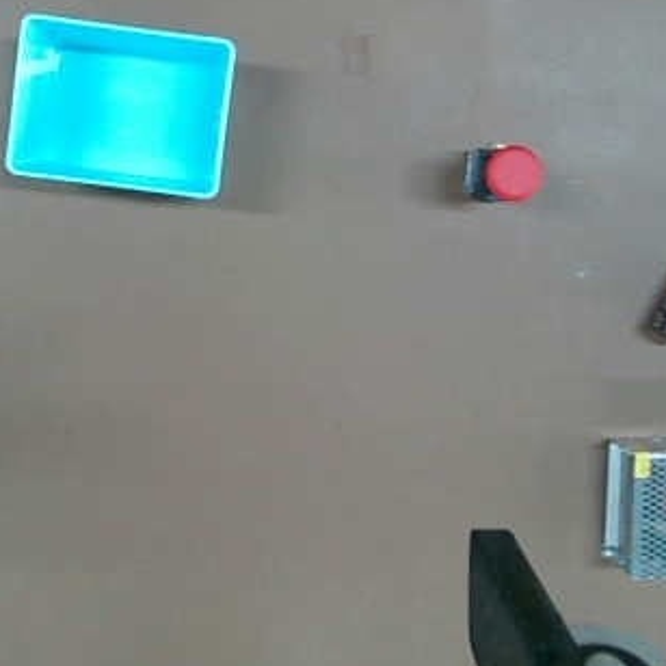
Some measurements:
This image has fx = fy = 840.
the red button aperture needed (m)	0.038
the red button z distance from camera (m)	0.568
